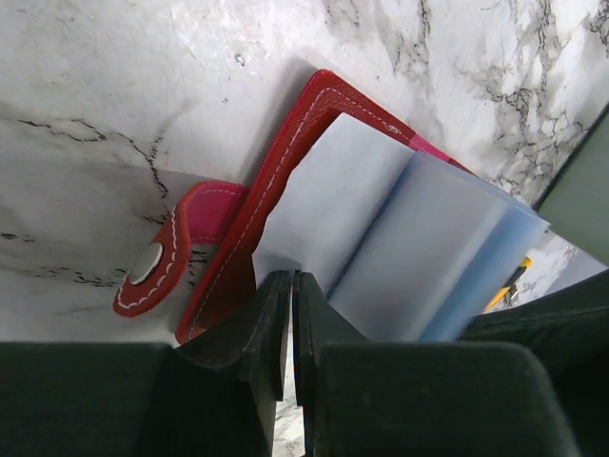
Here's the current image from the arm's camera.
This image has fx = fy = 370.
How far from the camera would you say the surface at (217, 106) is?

about 9.7cm

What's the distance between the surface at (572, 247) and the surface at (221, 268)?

about 66.5cm

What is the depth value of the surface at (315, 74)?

about 10.7cm

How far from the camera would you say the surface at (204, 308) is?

about 13.0cm

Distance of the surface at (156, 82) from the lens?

about 8.4cm

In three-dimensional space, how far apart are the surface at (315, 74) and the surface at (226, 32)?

about 2.9cm

